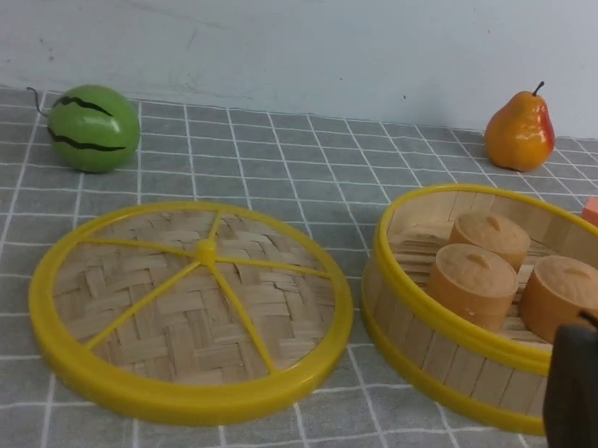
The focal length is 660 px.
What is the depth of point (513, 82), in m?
0.850
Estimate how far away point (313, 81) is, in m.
0.780
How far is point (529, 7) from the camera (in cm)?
79.7
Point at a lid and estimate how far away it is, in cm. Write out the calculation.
Pixel: (190, 311)
Endpoints: (30, 313), (352, 313)
Size in pixels = 352 − 30 = 322 px
Real size ≈ 21.2 cm
Depth = focal length × real size / size in pixels = 660 × 21.2 / 322 = 43.5 cm
